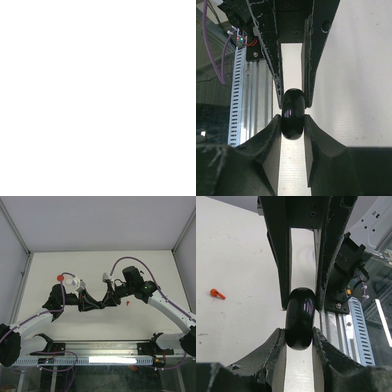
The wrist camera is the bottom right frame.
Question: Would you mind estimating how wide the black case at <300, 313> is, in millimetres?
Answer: 20

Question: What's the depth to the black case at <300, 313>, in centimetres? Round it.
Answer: 13

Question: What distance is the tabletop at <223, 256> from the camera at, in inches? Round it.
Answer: 18

